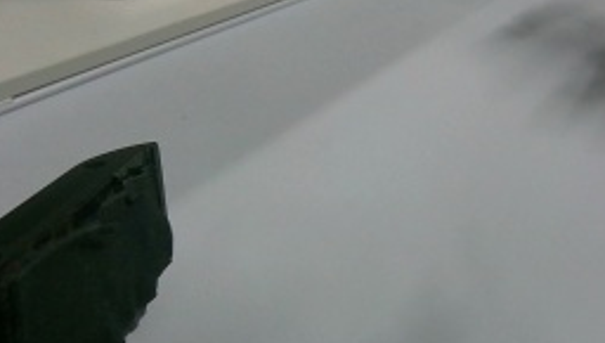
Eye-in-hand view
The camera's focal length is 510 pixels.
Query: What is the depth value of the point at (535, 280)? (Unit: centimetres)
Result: about 20.5 centimetres
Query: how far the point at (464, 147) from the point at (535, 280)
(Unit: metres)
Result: about 0.081 metres
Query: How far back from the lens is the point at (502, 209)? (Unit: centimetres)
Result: about 23.2 centimetres
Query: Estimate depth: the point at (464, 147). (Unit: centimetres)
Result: about 26.0 centimetres
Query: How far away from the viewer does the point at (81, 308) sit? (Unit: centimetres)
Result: about 7.0 centimetres
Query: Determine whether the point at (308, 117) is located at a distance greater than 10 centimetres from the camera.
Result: yes
